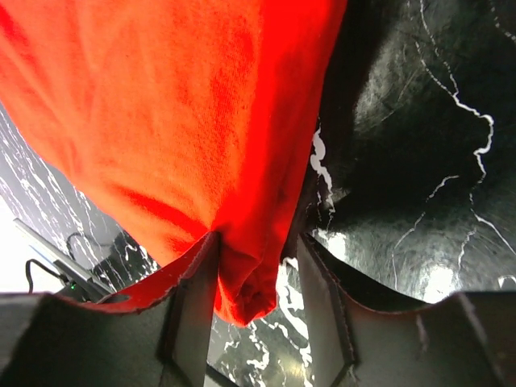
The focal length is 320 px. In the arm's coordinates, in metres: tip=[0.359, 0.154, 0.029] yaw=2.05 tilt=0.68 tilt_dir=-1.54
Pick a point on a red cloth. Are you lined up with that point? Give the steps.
Red cloth: at (174, 109)
Where the gripper would land if lowered vertically: (257, 238)
Gap right in the image ≈ -0.038 m
Gap up in the image ≈ 0.056 m
Image right, in the arm's axes = (cos(yaw), sin(yaw)) = (cos(2.05), sin(2.05)) = (-0.461, 0.887)
Image up, in the arm's axes = (-sin(yaw), cos(yaw)) = (-0.887, -0.461)
Move = gap right × image right + gap up × image up = -0.038 × (-0.461, 0.887) + 0.056 × (-0.887, -0.461) = (-0.032, -0.060) m
Target = tip + move = (0.359, 0.154) + (-0.032, -0.060) = (0.327, 0.094) m
Length of the move = √((-0.032)² + (-0.060)²) = 0.068 m
Lined up (within 0.02 m)? 0.068 ≥ 0.02, so no
